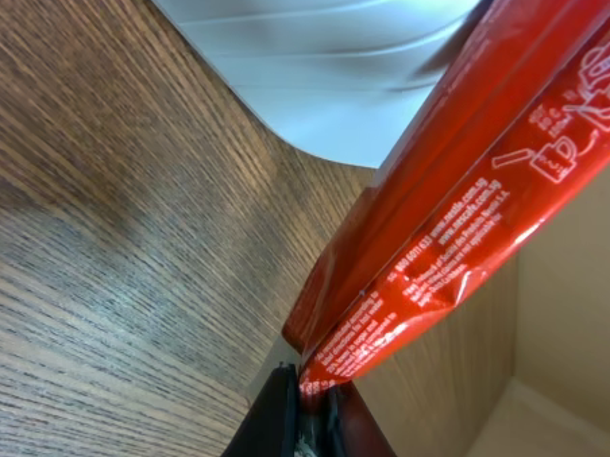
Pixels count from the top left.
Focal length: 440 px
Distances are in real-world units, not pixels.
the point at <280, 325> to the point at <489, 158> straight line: 13.1cm.
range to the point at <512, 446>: 69.5cm.
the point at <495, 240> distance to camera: 6.5cm.
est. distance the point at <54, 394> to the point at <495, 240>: 11.4cm.
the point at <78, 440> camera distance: 12.6cm.
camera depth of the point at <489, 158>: 6.2cm.
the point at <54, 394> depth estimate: 11.4cm.
